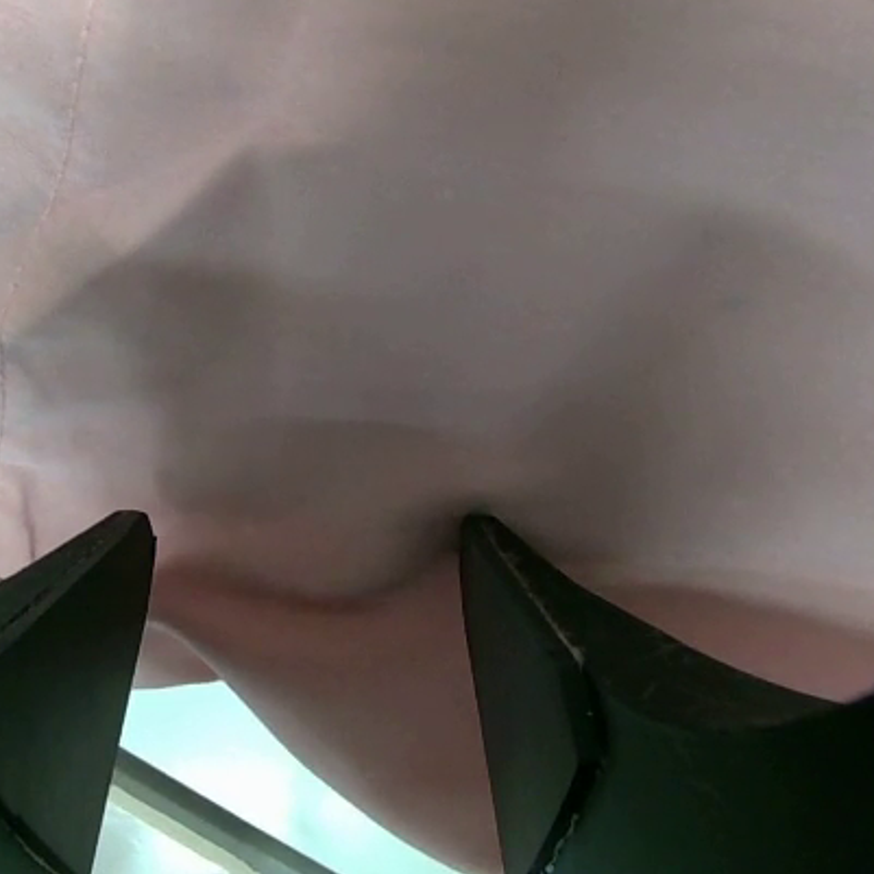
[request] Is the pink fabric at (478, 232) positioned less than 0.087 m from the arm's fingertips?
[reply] yes
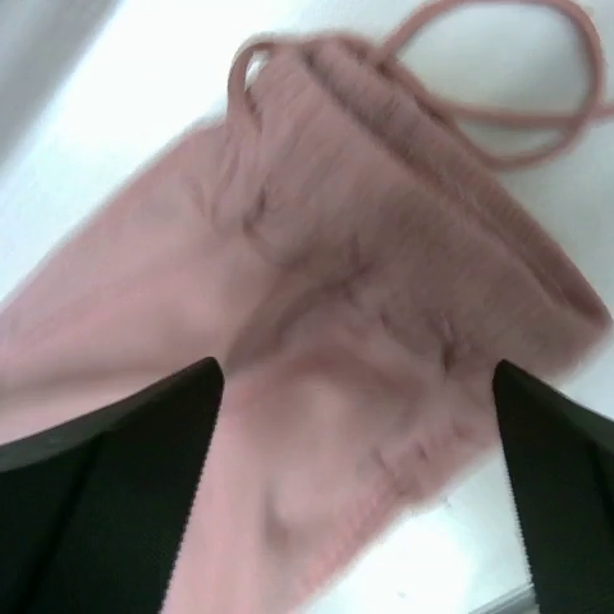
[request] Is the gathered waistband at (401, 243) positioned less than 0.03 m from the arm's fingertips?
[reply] no
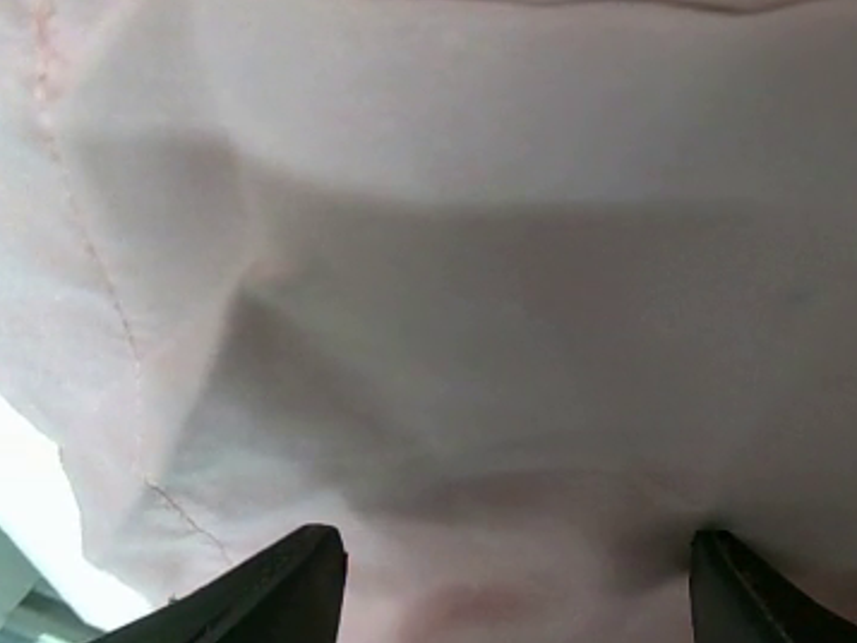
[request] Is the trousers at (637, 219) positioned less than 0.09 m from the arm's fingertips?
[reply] yes
